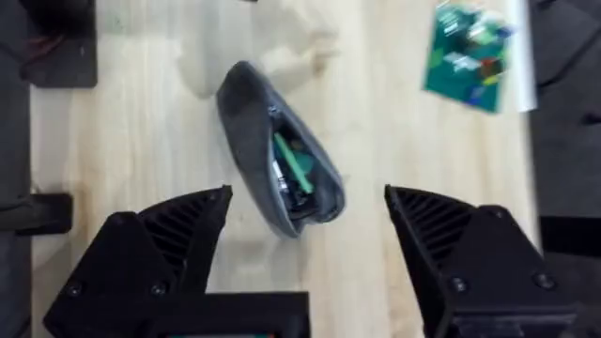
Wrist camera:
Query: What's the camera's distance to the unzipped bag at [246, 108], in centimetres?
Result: 41.6 centimetres
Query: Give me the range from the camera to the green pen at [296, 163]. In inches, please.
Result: 18.1 inches
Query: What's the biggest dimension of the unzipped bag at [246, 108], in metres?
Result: 0.229 metres
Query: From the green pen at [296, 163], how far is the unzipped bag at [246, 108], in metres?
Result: 0.099 metres
